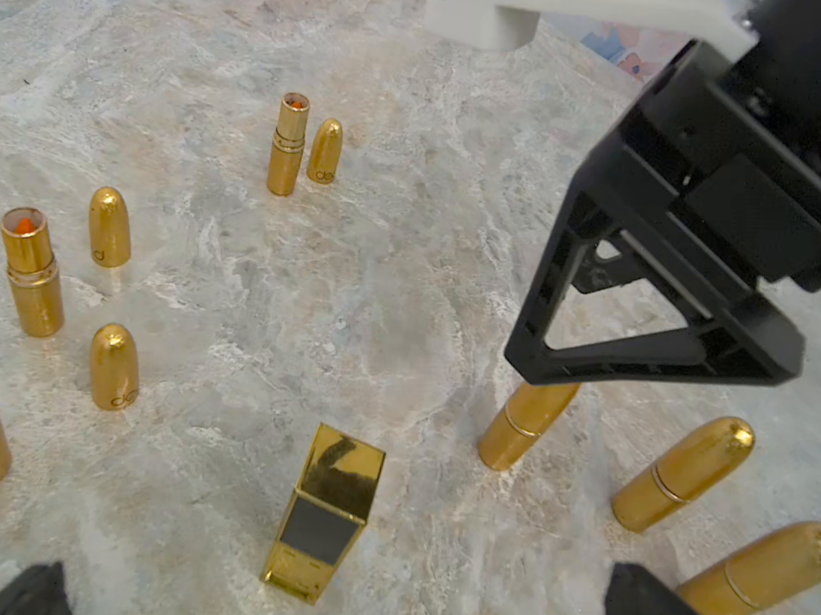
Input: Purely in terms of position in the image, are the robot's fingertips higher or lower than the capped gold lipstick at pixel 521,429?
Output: The robot's fingertips are lower in the image.
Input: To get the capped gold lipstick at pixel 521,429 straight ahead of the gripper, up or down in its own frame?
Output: You'd move down.
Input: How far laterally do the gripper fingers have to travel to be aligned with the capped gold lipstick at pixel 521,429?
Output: Best guess: 8.0 centimetres to the right.
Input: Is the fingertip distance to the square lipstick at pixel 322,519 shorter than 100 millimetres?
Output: yep
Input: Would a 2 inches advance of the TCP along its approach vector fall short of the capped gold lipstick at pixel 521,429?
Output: yep
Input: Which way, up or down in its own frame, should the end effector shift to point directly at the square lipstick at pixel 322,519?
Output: It's down in the gripper's frame.
